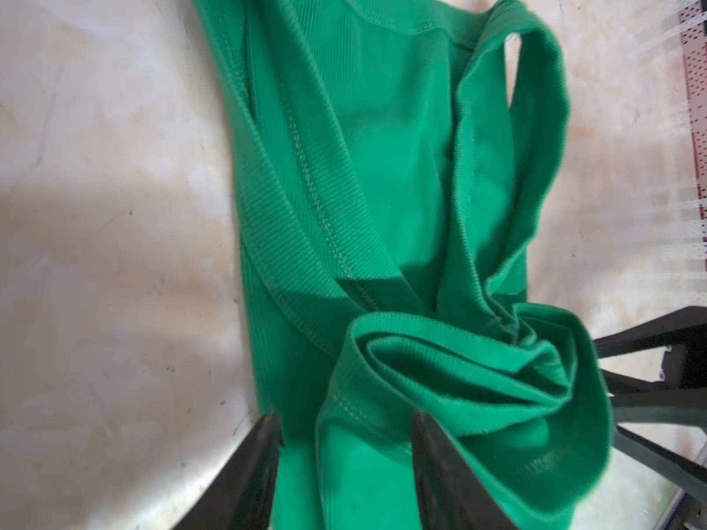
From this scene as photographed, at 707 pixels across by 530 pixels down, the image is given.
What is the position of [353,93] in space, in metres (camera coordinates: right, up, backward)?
(0.000, 0.071, -0.131)

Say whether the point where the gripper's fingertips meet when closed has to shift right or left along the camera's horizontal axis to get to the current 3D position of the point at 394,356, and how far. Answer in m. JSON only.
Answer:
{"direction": "right", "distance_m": 0.019}

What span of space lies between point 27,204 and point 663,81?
0.615 m

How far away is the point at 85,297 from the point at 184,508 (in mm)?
76

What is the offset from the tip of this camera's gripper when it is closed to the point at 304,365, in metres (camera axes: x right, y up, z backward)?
(-0.015, 0.013, -0.023)

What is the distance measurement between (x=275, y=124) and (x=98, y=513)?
0.443ft

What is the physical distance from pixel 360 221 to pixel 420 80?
0.078 m

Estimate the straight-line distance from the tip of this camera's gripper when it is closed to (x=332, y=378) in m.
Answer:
0.017

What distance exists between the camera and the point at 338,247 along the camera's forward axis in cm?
12.2

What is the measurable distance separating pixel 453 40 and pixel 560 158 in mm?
84

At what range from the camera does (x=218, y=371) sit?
11.0 cm

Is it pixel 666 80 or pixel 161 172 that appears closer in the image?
pixel 161 172

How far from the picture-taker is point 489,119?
174 millimetres

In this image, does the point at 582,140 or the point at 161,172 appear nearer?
the point at 161,172

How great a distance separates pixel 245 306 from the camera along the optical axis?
0.115m

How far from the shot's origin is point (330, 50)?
12.7cm

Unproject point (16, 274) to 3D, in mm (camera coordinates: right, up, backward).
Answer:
(-98, -3, -83)

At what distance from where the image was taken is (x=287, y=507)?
115mm

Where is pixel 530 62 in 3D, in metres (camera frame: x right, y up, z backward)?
(0.099, 0.106, -0.169)

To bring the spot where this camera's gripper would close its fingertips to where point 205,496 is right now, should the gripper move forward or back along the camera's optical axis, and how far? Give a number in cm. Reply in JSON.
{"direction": "back", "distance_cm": 3.3}

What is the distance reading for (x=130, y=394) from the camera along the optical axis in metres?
0.096

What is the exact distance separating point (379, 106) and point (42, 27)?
118 millimetres

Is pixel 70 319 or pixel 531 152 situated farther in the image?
pixel 531 152

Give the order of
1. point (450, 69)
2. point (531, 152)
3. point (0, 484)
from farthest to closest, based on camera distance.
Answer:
point (531, 152), point (450, 69), point (0, 484)

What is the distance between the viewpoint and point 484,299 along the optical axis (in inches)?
5.42

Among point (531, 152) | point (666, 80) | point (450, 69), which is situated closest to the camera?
point (450, 69)

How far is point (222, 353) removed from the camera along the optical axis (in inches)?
4.38
